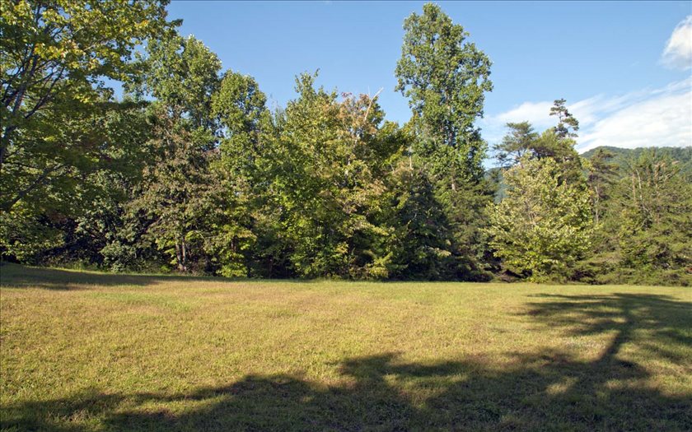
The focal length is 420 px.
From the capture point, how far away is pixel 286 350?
21.6 feet

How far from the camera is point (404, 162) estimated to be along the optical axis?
2592 cm

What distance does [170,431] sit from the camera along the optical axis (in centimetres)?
395

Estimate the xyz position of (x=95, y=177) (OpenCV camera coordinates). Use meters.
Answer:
(-12.08, -1.86, 20.09)

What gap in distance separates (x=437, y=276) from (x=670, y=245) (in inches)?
635

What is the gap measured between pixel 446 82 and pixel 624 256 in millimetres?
19105

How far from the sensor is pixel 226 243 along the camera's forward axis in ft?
75.5

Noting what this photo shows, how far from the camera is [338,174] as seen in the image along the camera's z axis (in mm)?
20438

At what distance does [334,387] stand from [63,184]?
12.3 metres

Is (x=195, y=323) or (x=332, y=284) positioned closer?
(x=195, y=323)

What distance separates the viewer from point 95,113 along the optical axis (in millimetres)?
13688

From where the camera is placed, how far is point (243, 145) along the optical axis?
2953 centimetres

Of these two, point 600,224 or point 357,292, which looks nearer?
point 357,292

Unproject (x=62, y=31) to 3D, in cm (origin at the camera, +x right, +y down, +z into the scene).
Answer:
(-856, -557, 1259)

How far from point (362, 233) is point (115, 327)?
15794 millimetres

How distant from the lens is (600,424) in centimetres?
420

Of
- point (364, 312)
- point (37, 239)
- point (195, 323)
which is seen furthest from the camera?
point (37, 239)

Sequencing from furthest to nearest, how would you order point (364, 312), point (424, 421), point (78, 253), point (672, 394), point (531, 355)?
point (78, 253) > point (364, 312) > point (531, 355) > point (672, 394) > point (424, 421)

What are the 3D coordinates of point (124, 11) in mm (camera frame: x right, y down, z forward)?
(-6753, -6263, 12742)

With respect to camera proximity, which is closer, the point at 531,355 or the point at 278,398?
the point at 278,398

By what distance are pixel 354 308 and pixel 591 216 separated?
95.5ft

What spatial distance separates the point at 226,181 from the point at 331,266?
7.80 m

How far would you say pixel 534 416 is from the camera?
433cm
